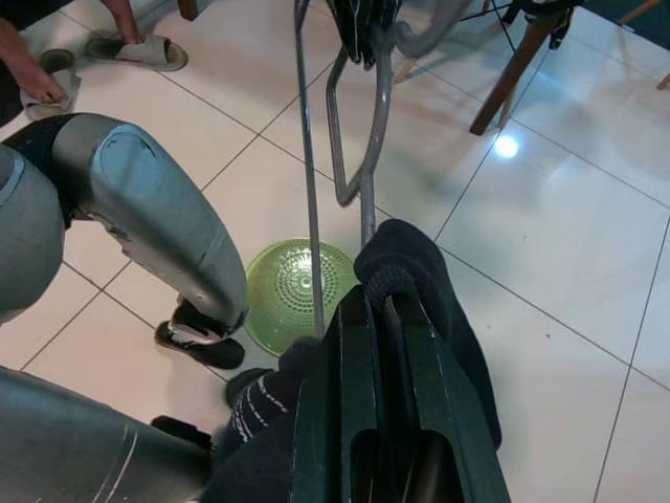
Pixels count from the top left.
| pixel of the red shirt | not visible |
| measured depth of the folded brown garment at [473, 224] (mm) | folded brown garment not found |
| point [627, 406] vs point [146, 55] closest | point [627, 406] |
